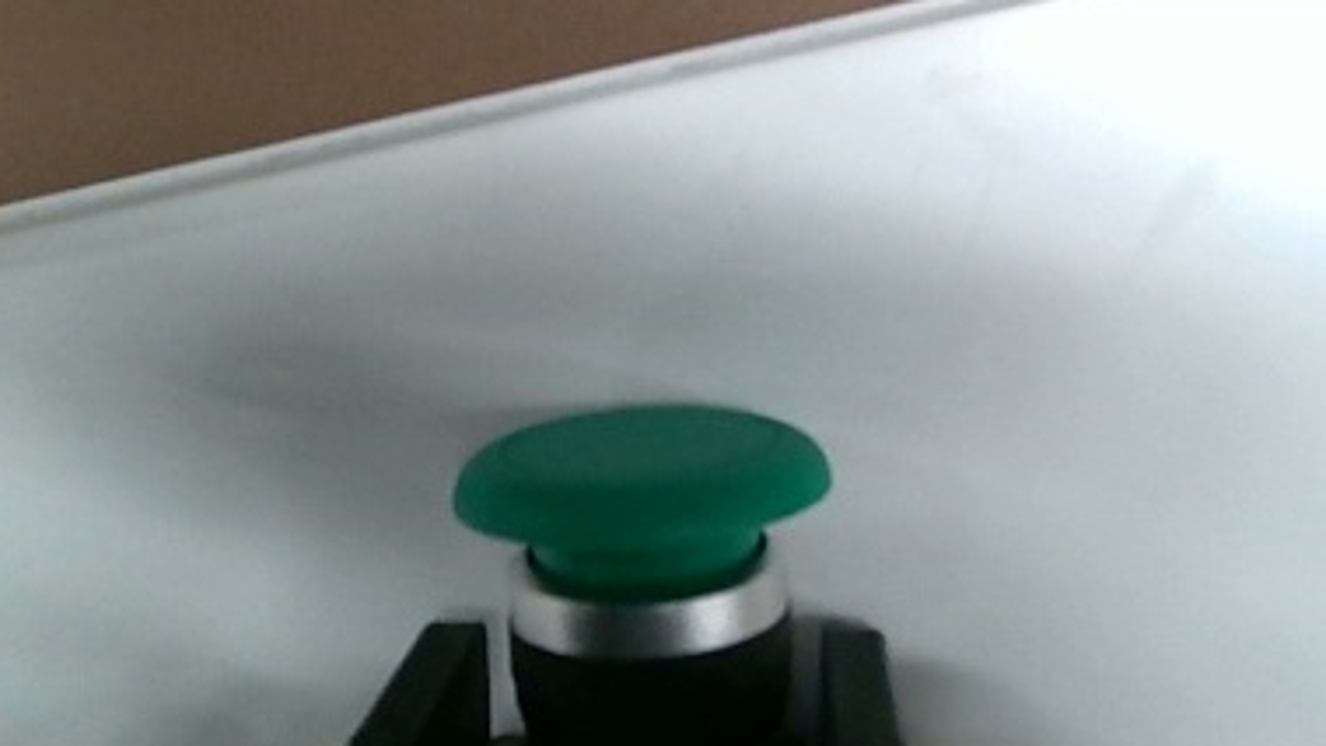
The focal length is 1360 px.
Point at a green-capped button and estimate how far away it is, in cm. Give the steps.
Location: (642, 506)
Opposite edges: (456, 502), (813, 502)
Span in the image = 813 - 456 = 357 px
Actual span: about 3.7 cm
Distance = focal length * actual span / span in the image = 1360 * 3.7 / 357 = 14.1 cm
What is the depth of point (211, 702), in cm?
17.1
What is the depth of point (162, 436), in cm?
16.6
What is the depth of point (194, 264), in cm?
16.3
